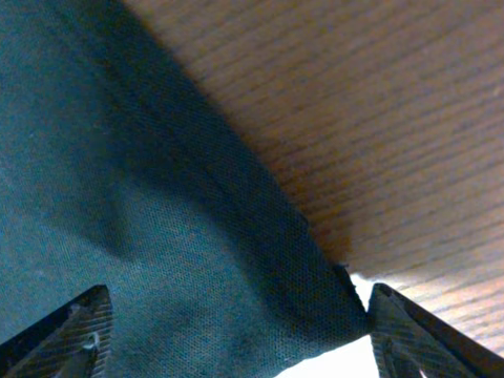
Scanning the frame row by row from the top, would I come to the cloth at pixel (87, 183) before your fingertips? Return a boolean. True
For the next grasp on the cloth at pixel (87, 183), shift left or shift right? left
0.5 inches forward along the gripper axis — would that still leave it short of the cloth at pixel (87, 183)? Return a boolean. True
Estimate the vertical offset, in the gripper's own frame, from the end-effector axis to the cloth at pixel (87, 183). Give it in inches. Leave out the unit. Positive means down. -1.1
